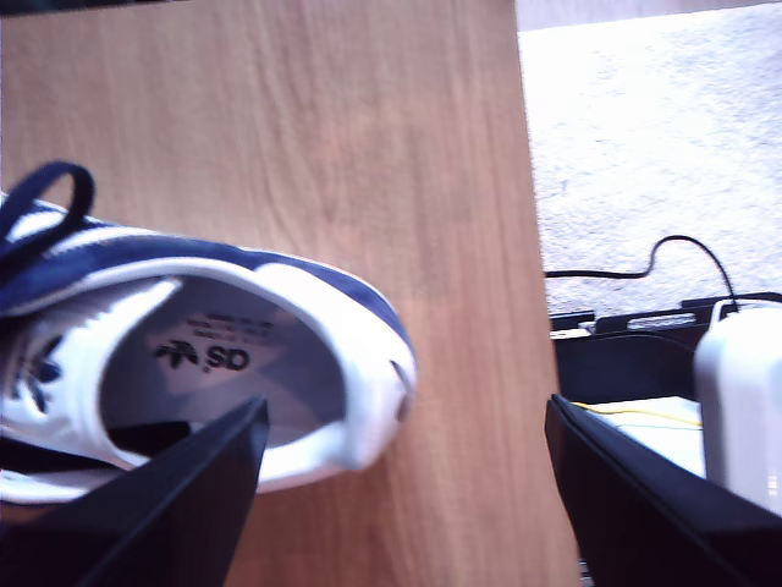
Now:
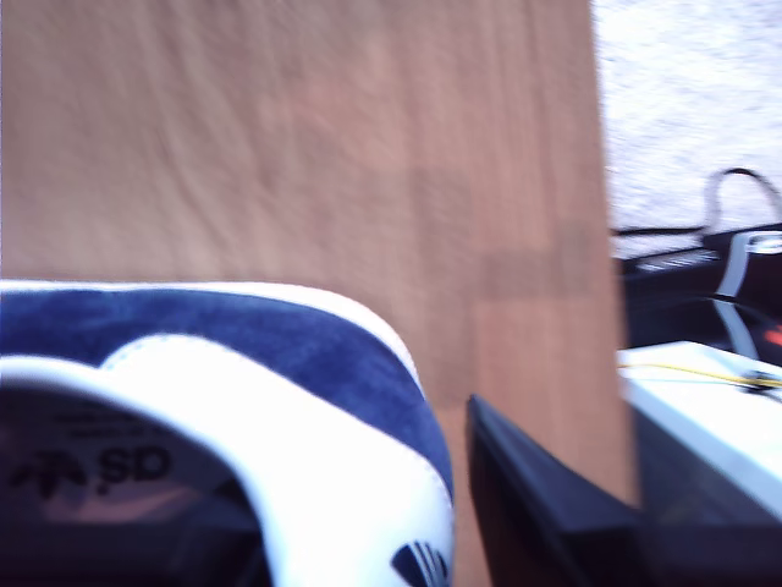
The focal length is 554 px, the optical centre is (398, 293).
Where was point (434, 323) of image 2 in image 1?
[426, 311]
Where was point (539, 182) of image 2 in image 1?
[495, 225]
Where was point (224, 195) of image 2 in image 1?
[299, 222]
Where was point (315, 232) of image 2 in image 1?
[354, 248]
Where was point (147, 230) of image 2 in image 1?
[250, 242]
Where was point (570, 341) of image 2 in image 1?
[514, 328]
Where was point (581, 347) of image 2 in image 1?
[521, 332]
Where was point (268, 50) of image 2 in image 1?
[333, 138]
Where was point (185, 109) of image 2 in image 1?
[281, 170]
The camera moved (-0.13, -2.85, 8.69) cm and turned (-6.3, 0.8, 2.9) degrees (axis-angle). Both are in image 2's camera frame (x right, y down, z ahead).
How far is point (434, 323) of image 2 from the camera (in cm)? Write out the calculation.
In image 1: (426, 311)
Lens distortion: small
Corrected for the turn = (426, 311) rotated by (6.3, -0.8, -2.9) degrees = (418, 249)
Disparity in y = 249 - 323 = -74 px
Pixels from centre = 249 - 293 = -44 px
Depth = (focal length * move down - pixels from centre * move ahead) / disparity = (554 * (-2.85) - (-44) * 8.69) / (-74) = (-1578.9 - (-382.36)) / (-74) = -1196.54 / (-74) = 16.2 cm
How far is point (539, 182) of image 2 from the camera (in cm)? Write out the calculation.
In image 1: (495, 225)
Lens distortion: small
Corrected for the turn = (495, 225) rotated by (6.3, -0.8, -2.9) degrees = (484, 158)
Disparity in x = 484 - 539 = -55 px
Pixels from centre = 484 - 398 = 86 px
Depth = (focal length * move right - pixels from centre * move ahead) / disparity = (554 * (-0.13) - 86 * 8.69) / (-55) = (-72.02 - 747.34) / (-55) = -819.36 / (-55) = 14.9 cm
